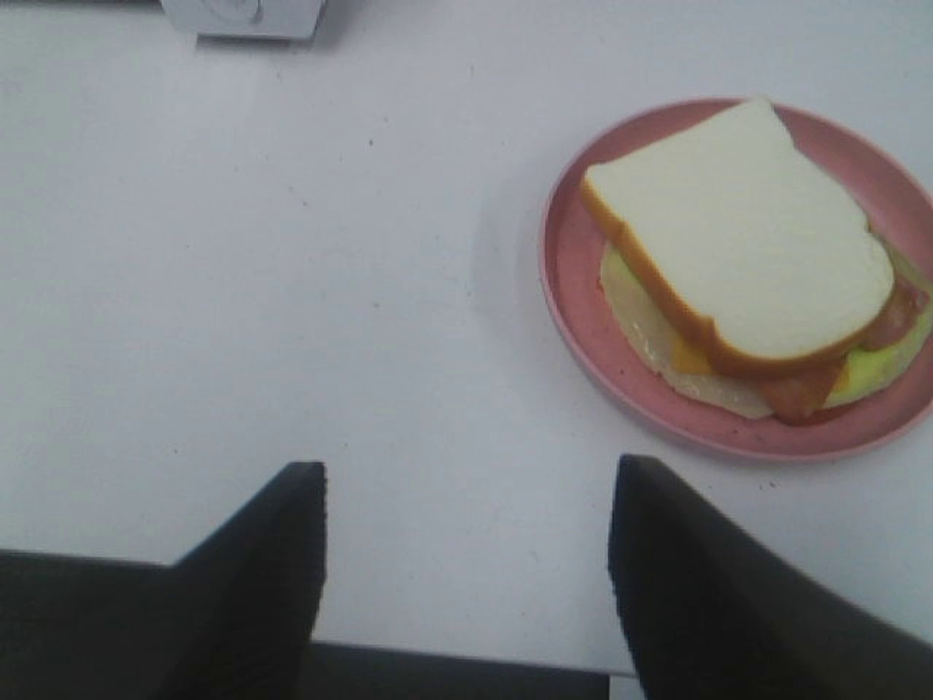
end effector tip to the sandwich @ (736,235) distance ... 10.1 in
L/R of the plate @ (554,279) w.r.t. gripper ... right
